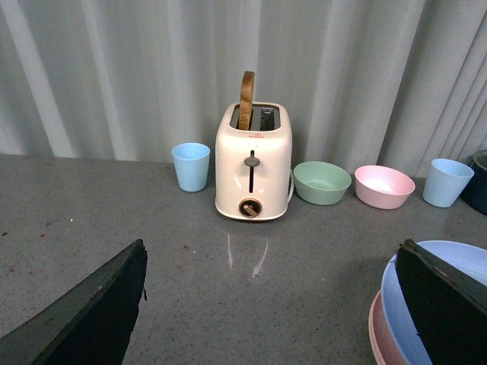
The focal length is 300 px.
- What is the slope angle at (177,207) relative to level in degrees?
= 0
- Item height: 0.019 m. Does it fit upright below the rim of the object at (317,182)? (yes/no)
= yes
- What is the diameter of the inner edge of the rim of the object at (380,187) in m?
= 0.109
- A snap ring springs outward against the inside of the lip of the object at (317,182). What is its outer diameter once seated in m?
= 0.113
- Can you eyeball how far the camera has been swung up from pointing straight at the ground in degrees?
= 59
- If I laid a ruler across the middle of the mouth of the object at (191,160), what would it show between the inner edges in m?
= 0.071
